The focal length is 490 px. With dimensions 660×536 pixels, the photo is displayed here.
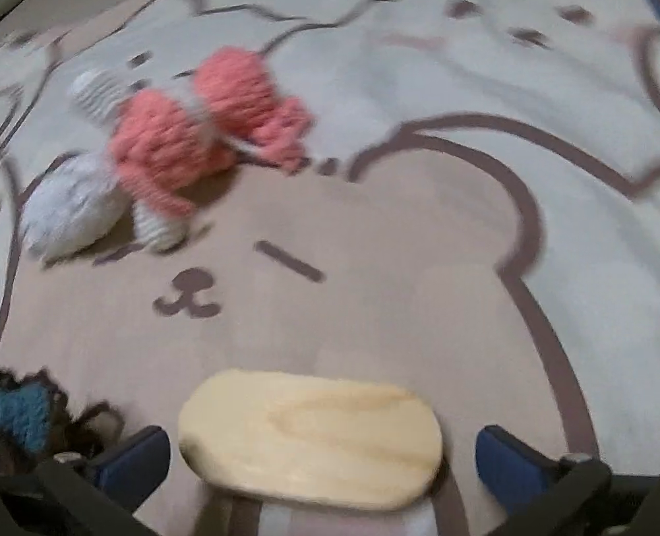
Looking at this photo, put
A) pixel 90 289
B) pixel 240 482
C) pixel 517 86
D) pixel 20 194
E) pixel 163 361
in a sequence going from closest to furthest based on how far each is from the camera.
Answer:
pixel 240 482, pixel 163 361, pixel 90 289, pixel 517 86, pixel 20 194

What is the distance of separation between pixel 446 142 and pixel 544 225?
0.07 m

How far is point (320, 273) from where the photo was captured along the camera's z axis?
21.6cm

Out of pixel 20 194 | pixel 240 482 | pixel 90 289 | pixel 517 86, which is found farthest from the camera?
pixel 20 194

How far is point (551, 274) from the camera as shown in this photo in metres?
0.19

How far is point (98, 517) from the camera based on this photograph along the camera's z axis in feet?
0.21

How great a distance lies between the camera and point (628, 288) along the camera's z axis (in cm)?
18.0

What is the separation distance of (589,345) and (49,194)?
0.870 feet

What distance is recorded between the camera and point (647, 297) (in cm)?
17.6

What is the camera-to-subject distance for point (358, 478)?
0.413ft

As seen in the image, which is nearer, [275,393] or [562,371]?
[275,393]

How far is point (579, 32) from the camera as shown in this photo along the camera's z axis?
28.2 cm

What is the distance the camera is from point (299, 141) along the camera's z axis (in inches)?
10.32

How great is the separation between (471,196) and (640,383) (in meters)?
0.12

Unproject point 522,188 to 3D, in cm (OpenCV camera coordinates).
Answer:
(9.2, -4.0, 22.2)

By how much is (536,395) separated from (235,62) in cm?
22.2

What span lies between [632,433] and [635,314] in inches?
2.01

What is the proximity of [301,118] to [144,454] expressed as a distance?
21.4cm

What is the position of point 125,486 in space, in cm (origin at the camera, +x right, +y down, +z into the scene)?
(-4.6, 4.8, 9.5)

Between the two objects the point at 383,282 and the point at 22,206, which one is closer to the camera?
the point at 383,282

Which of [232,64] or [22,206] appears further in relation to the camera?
[22,206]

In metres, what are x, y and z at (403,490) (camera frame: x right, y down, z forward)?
(0.020, 0.060, 0.123)

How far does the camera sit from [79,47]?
0.42 m
